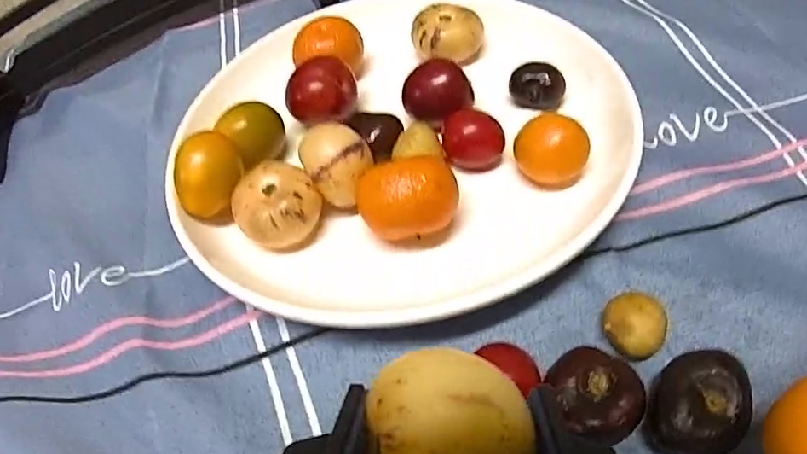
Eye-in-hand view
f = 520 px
**If you index the photo as a matrix with rows counted from the top, does the pale speckled fruit at (449, 425) sit in a later row than the red tomato at (473, 136)?**
yes

**Suppose the gripper picks items starting from the bottom of the frame and working up. Which of the red tomato at (473, 136) or the pale speckled fruit at (449, 425) does it pick first?**
the pale speckled fruit

